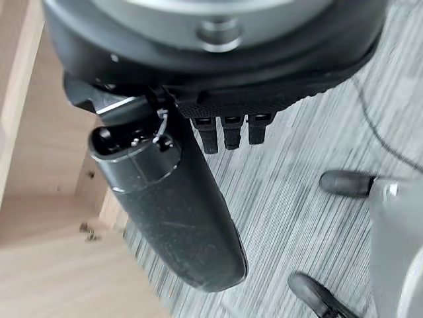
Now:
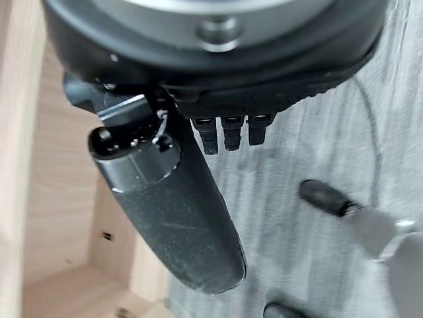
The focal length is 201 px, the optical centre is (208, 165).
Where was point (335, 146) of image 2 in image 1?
hidden
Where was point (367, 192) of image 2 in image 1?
[274, 166]
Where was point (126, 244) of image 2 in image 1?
[101, 183]
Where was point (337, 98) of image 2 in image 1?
hidden
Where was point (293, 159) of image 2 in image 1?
hidden
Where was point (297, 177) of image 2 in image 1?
hidden
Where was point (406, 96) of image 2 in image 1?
hidden
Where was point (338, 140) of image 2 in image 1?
hidden
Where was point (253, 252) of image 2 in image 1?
hidden
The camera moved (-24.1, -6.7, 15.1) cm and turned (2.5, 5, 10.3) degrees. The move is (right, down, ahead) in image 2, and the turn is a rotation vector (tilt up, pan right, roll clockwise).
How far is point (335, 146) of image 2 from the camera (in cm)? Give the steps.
Match in image 1: hidden, so can't triangulate
Estimated depth ≈ 53.3 cm
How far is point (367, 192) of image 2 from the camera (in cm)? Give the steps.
Match in image 1: (274, 166)
Lens distortion: small
With the camera's turn undone = (274, 166) rotated by (-2.5, -5, -10.3) degrees = (255, 165)
Disparity in x = 255 - 367 = -112 px
Pixels from centre = 255 - 208 = 47 px
Depth = (focal length × move right - pixels from centre × move ahead) / disparity = (201 × (-24.1) - 47 × 15.1) / (-112) = (-4844.1 - 709.7) / (-112) = -5553.8 / (-112) = 49.6 cm
